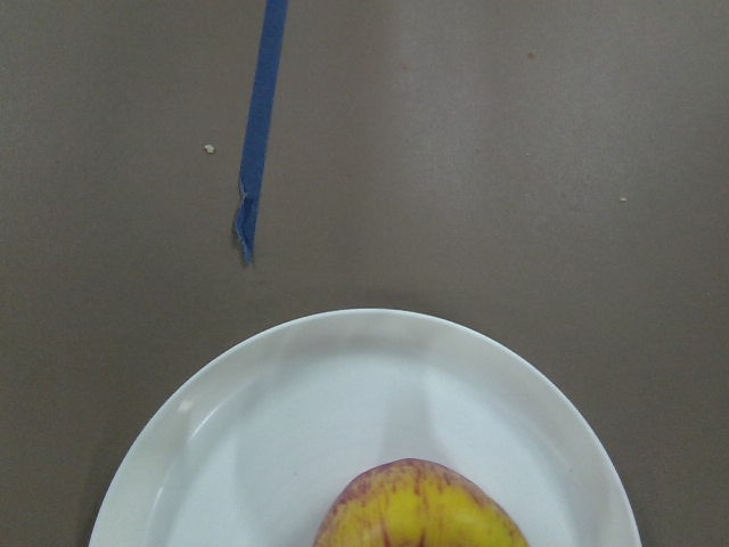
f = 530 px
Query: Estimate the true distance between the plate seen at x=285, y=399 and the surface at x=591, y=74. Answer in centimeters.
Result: 19.9 centimeters
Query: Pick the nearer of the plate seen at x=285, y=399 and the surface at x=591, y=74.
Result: the plate seen at x=285, y=399
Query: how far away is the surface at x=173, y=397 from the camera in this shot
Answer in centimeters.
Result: 17.8 centimeters
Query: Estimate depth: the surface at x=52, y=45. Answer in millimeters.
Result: 227 millimeters
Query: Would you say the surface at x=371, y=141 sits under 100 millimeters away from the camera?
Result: no
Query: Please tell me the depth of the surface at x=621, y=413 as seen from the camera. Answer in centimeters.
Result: 20.8 centimeters
